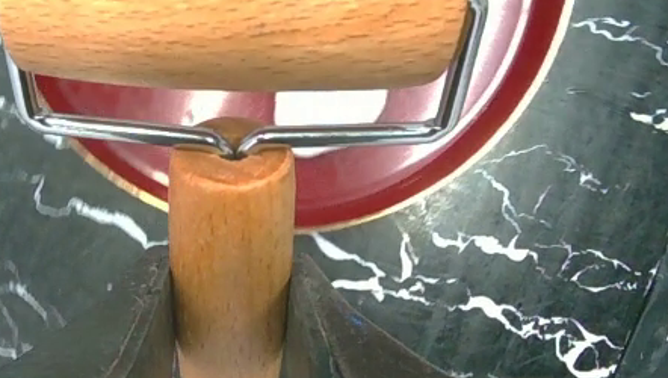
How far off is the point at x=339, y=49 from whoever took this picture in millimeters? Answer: 82
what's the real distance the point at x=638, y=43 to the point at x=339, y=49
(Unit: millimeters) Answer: 346
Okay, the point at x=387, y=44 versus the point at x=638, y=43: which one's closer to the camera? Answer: point at x=387, y=44
